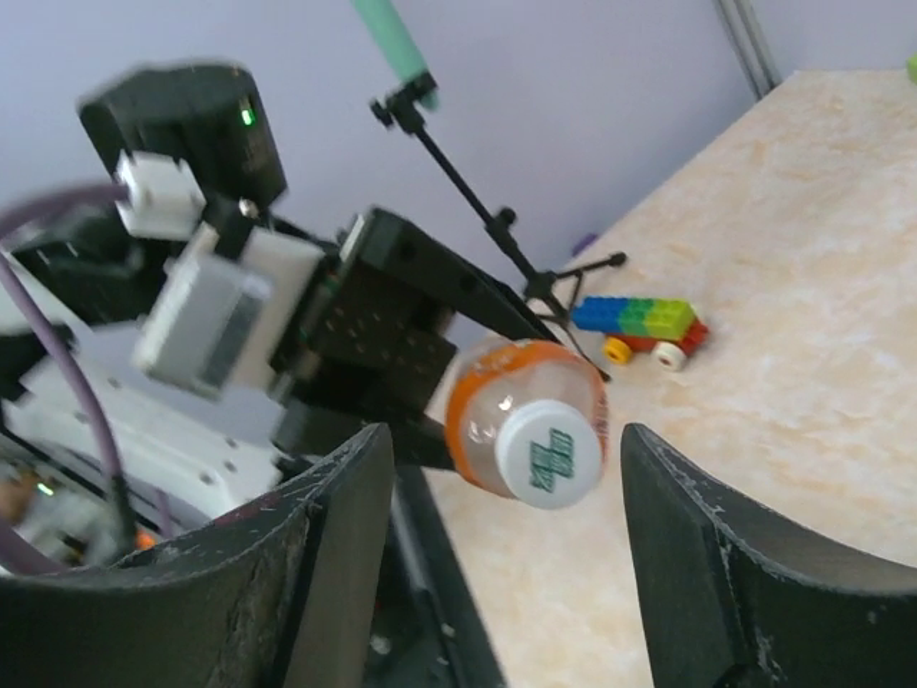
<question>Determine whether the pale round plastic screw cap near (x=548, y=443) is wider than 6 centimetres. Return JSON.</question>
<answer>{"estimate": false}</answer>
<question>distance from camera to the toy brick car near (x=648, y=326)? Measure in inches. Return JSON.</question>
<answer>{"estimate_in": 22.0}</answer>
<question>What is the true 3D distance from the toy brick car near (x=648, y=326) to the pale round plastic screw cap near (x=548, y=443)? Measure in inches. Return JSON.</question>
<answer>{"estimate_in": 15.8}</answer>
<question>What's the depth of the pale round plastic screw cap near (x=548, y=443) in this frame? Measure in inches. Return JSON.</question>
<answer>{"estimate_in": 6.9}</answer>
